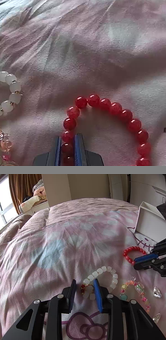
distance the pink cartoon-cat sheet at (x=69, y=23) and the spot at pixel (x=8, y=137)
About 12.4 cm.

please estimate depth for the pink cartoon-cat sheet at (x=69, y=23)
About 16.8 cm.

Along the viewing direction, how far away is the spot at pixel (x=36, y=59)?
About 15.4 cm.

Please estimate how far the spot at pixel (x=98, y=5) lies from the spot at pixel (x=127, y=52).
About 7.2 cm.

Which is the closer of the two, the spot at pixel (x=127, y=52) or the spot at pixel (x=83, y=135)?
The spot at pixel (x=83, y=135).

